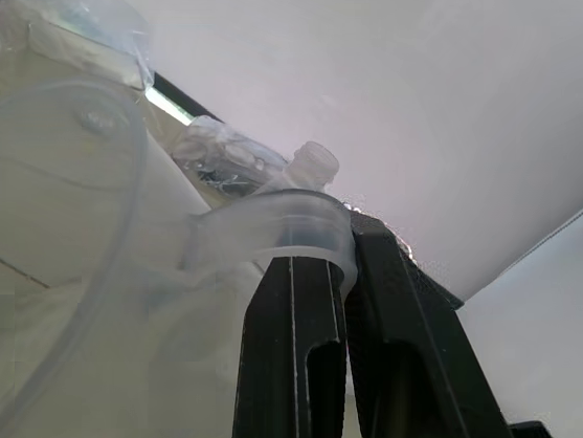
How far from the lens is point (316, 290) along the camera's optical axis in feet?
0.21

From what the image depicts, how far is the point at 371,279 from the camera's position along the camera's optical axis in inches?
2.69

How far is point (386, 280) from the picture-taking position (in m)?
0.07

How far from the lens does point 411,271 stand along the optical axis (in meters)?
0.07

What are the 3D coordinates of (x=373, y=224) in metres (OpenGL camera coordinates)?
(0.016, -0.001, -0.082)

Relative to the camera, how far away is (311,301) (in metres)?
0.06

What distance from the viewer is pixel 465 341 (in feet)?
0.20

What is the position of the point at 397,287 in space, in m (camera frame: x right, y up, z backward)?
(0.017, -0.011, -0.067)

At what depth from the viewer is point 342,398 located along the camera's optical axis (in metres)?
0.06

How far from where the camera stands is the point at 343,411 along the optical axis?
0.07 metres

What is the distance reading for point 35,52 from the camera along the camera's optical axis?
457 mm
